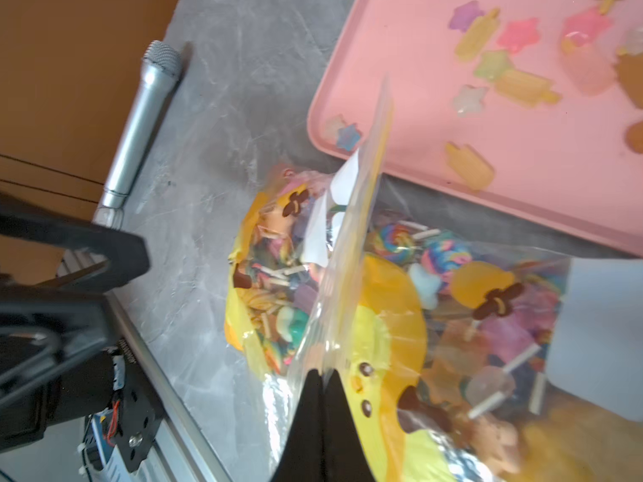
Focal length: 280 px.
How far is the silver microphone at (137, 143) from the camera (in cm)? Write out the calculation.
Real size ~ 23.3 cm
Edge pixels: (118, 208), (168, 45)
Apparent size = sqrt((168 - 118)**2 + (208 - 45)**2) = 170 px
Depth = focal length * real size / apparent size = 280 * 23.3 / 170 = 38.4 cm
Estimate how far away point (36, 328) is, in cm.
8.1
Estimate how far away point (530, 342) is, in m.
0.122
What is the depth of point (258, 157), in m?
0.295
